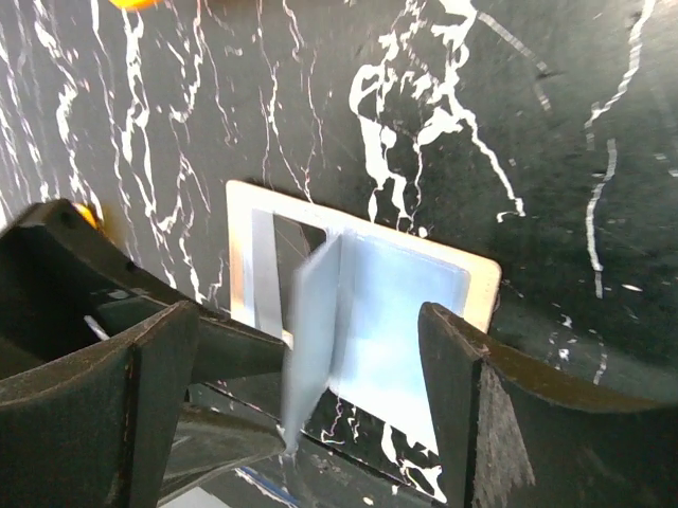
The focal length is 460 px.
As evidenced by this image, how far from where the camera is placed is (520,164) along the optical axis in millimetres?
167

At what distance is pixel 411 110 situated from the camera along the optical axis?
0.617ft

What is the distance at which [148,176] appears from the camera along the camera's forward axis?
0.327 metres

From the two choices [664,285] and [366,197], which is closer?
[664,285]

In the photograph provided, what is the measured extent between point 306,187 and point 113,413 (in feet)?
0.535

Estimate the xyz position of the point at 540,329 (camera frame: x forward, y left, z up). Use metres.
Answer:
(0.180, -0.079, -0.030)

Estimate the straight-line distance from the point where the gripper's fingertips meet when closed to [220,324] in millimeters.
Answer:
66

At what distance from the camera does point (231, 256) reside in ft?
0.947

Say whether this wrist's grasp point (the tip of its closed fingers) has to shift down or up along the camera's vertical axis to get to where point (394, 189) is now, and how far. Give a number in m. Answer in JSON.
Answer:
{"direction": "up", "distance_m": 0.047}

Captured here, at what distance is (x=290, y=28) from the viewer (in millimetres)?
213

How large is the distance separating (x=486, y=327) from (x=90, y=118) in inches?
13.27

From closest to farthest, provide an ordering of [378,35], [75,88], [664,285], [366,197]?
[664,285] < [378,35] < [366,197] < [75,88]

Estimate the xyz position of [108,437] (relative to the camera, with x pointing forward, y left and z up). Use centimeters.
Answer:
(8.6, 4.4, -3.5)

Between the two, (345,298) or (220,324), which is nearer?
(220,324)

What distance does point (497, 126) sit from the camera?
169mm

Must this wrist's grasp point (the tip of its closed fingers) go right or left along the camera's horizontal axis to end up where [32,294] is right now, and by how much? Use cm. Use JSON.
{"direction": "left", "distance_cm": 10.8}

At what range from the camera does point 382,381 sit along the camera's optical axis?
0.768ft

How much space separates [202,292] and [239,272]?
56 mm

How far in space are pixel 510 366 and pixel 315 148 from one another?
0.527 feet

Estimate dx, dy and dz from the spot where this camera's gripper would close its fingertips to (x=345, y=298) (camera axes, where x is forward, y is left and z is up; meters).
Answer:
(0.083, -0.014, -0.004)

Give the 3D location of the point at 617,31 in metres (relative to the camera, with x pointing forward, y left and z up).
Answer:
(0.139, -0.084, 0.067)

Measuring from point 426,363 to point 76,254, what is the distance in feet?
0.461

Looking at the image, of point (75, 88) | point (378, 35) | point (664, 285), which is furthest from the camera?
point (75, 88)

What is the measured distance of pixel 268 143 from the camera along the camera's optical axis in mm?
244

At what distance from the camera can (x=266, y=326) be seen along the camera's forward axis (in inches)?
11.01

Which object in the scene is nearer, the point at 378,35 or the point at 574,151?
the point at 574,151

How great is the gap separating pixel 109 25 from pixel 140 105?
56mm
